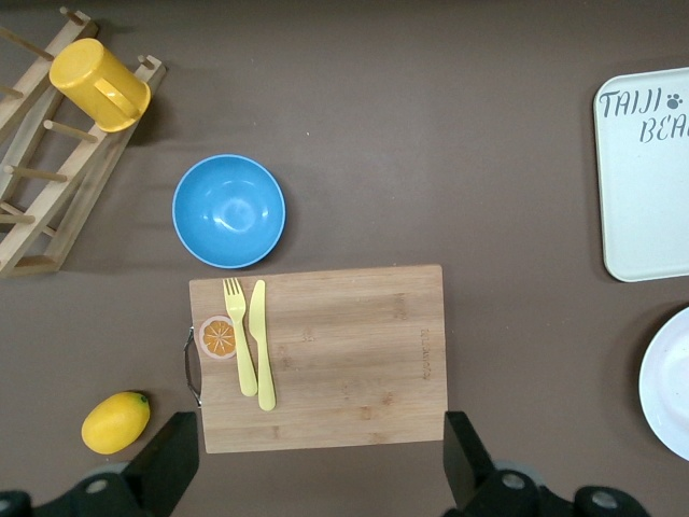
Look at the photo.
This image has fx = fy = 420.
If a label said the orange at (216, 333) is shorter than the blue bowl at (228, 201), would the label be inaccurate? no
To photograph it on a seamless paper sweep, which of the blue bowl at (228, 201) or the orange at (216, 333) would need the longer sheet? the blue bowl
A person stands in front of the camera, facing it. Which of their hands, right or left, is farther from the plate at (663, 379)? right
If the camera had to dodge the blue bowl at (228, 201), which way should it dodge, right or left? right
